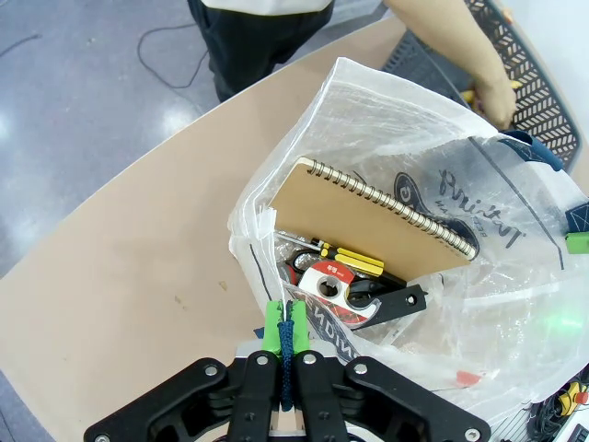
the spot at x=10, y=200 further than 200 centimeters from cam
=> nope
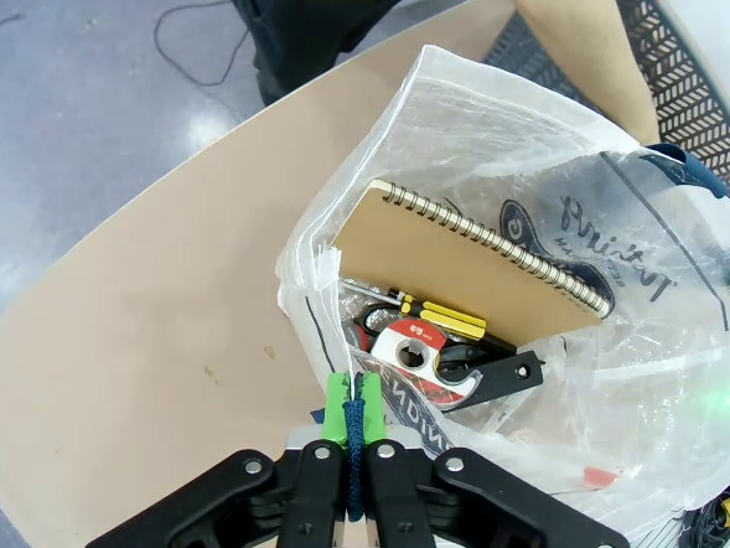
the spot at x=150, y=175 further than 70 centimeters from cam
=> yep
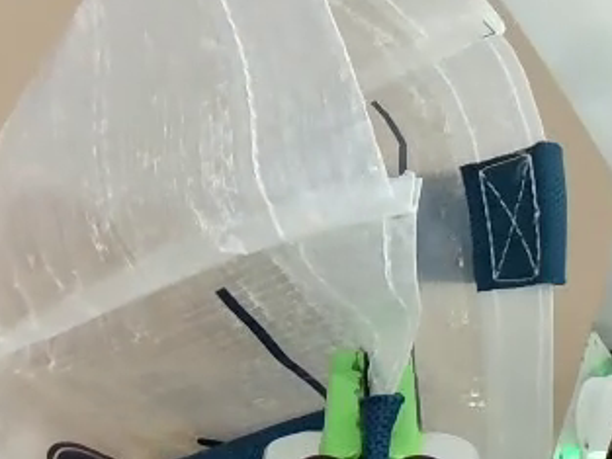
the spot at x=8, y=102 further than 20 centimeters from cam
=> yep
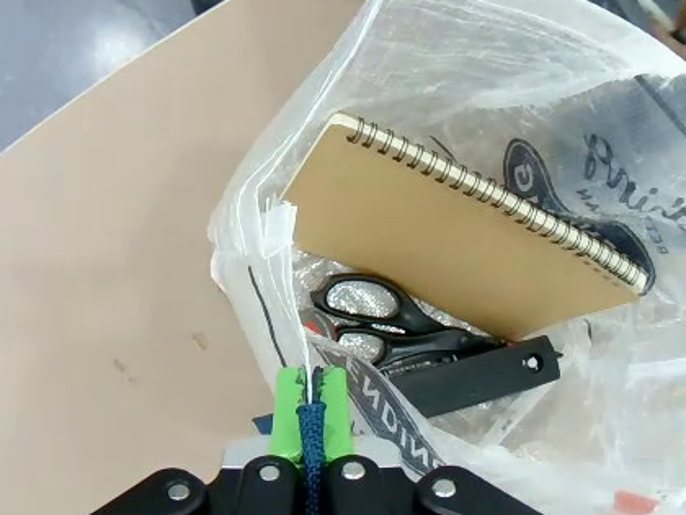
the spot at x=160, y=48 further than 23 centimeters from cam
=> yep
